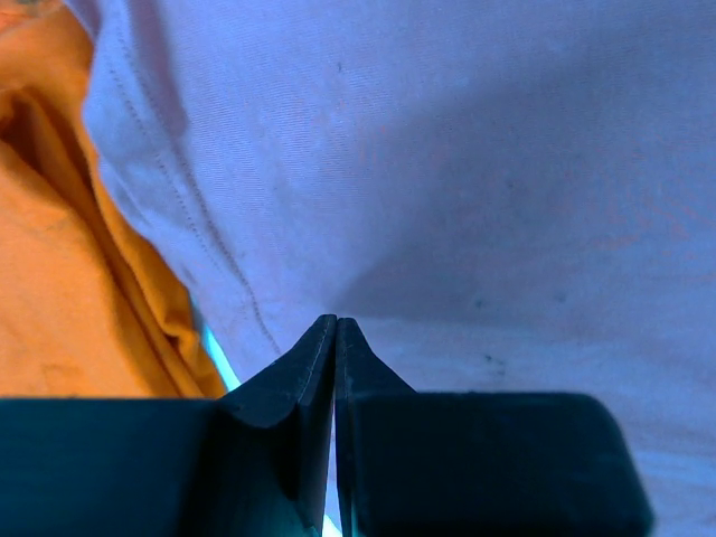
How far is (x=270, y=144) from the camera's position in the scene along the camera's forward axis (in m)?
0.14

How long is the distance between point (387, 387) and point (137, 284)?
0.12 metres

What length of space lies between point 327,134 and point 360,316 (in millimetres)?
65

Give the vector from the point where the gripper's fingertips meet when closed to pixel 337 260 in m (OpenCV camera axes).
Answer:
(0.000, -0.022, 0.000)

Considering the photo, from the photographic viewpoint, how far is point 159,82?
0.13 m

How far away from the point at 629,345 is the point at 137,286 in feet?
0.56

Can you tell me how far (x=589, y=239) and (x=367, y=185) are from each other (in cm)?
6.5

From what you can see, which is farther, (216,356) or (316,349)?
(216,356)

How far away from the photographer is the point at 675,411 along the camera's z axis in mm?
139

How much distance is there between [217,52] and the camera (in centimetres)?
12.3

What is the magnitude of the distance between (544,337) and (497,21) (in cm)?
9.4

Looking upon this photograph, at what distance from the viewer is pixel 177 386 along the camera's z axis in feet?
0.60

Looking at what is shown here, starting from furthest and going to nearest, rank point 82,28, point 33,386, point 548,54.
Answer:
point 33,386, point 82,28, point 548,54

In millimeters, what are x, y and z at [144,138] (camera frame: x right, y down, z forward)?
(-65, -43, 135)

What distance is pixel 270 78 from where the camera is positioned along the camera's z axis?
0.12 m

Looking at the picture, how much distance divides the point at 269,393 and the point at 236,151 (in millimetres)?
87

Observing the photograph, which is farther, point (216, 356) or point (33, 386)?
point (33, 386)

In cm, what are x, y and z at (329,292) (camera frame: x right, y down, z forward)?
(-0.9, 0.6, 15.7)

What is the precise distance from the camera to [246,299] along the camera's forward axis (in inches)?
6.63

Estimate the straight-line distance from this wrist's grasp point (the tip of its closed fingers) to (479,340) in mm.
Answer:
49

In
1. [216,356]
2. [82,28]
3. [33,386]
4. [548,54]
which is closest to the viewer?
[548,54]

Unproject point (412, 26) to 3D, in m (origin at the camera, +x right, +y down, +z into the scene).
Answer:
(0.014, -0.061, 0.106)

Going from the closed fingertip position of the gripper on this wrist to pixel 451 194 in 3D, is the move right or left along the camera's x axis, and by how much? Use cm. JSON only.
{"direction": "right", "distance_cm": 3.4}

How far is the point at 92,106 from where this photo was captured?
12.7 cm

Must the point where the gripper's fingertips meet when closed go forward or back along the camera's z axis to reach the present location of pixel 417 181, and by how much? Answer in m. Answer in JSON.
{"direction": "back", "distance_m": 0.022}

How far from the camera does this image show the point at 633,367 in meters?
0.14

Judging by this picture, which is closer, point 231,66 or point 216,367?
point 231,66
